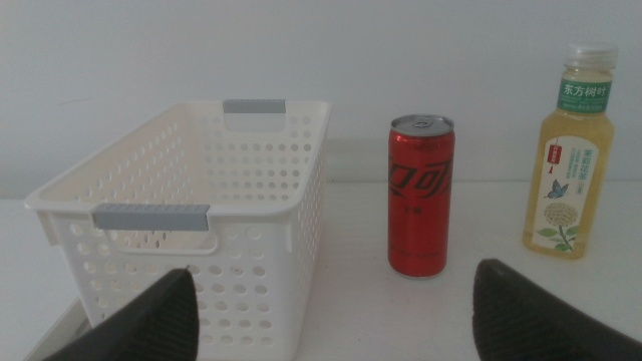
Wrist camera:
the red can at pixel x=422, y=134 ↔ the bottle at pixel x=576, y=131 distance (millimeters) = 149
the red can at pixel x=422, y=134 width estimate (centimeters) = 5.2
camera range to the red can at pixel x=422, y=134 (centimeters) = 35.9
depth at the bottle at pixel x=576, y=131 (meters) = 0.400
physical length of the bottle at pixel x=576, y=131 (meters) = 0.203
